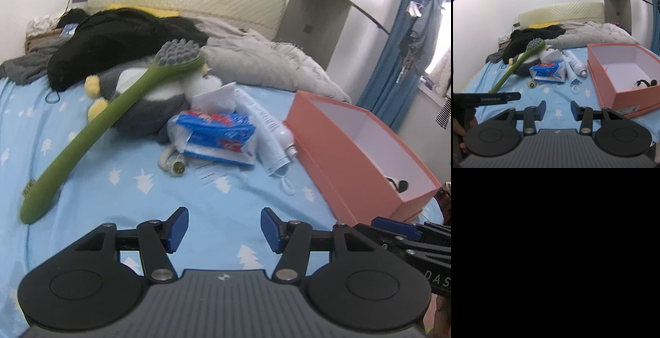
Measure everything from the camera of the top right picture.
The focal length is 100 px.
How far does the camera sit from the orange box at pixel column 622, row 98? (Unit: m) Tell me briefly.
Depth: 0.163 metres.

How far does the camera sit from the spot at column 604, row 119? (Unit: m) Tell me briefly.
Depth: 0.070 metres.

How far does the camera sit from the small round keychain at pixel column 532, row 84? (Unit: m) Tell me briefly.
Depth: 0.414 metres.

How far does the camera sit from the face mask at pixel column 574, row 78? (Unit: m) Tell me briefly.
Depth: 0.369 metres.

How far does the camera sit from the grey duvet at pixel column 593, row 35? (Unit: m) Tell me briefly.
Depth: 0.664 metres.

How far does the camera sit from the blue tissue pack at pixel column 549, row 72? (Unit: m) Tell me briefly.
Depth: 0.404 metres.

